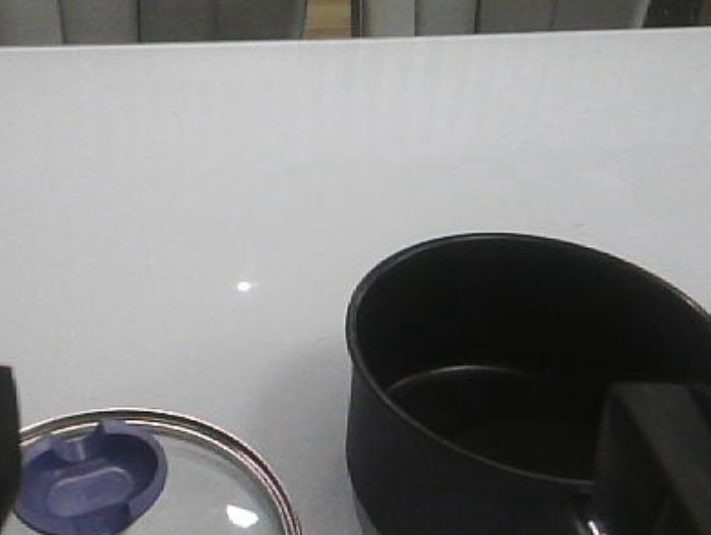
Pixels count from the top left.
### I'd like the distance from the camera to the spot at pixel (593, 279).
0.44 metres

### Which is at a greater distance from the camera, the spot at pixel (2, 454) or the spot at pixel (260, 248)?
the spot at pixel (260, 248)

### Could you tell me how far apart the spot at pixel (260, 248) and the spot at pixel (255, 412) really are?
0.15 metres

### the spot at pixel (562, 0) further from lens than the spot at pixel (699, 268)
yes

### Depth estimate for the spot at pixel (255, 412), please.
0.46 metres

